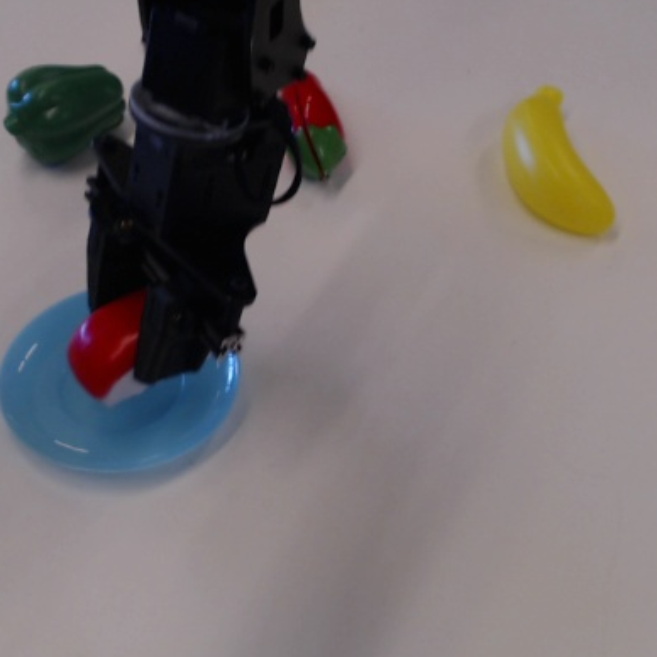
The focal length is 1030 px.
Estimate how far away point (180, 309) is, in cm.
35.8
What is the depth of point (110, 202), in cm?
39.1
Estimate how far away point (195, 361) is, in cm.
39.6
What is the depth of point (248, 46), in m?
0.308
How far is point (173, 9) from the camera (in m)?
0.314
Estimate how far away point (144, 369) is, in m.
0.384
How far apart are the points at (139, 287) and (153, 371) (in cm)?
4.7
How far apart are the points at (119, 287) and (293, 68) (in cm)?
11.9
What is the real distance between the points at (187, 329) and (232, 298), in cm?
3.4
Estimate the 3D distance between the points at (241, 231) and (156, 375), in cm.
6.3
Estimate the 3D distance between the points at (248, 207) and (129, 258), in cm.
6.2
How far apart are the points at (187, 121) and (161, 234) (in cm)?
4.4
